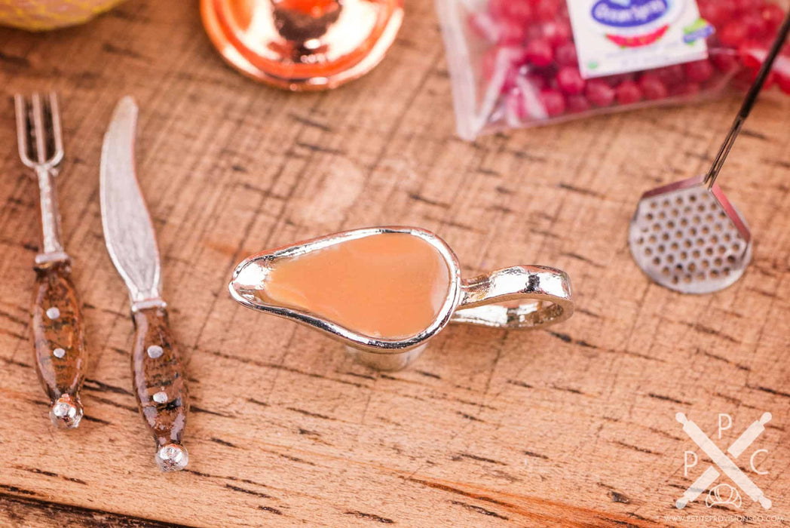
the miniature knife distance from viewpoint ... 8.5 cm
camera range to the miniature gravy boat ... 7.8 cm
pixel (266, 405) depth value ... 8.5 cm
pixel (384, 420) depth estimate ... 8.5 cm
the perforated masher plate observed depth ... 8.9 cm
